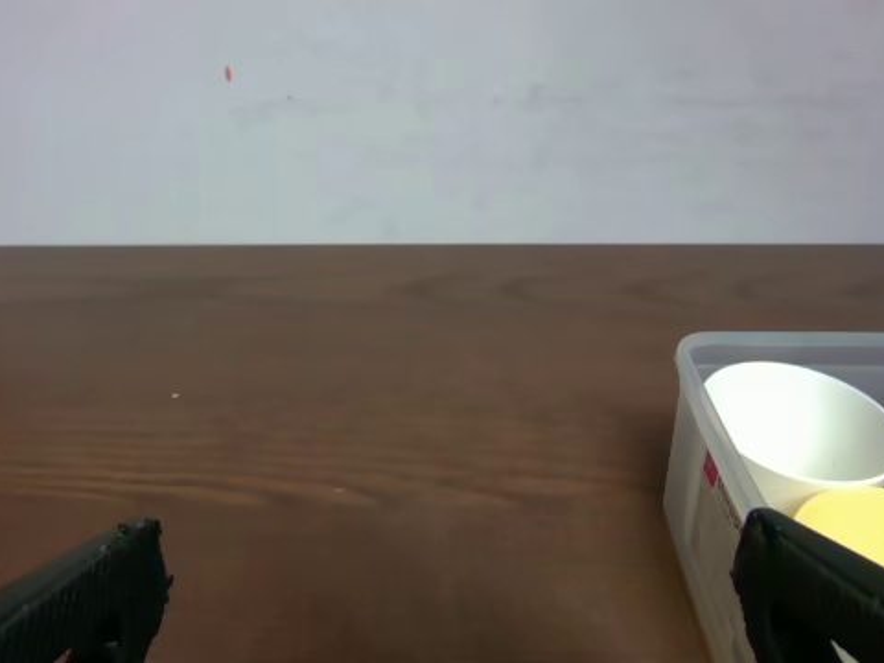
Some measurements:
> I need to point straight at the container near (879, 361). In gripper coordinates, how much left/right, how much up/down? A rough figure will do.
right: 20 centimetres / down: 6 centimetres
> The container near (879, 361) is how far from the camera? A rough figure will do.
27 centimetres
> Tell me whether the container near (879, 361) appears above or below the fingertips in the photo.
above
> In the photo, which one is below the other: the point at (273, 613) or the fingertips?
the point at (273, 613)
